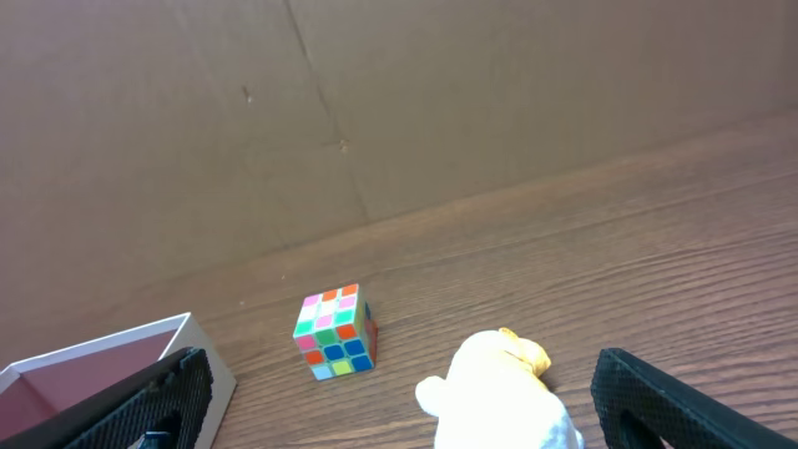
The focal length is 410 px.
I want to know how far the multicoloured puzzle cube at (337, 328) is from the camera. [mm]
340 mm
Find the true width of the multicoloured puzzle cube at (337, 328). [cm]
7.5 cm
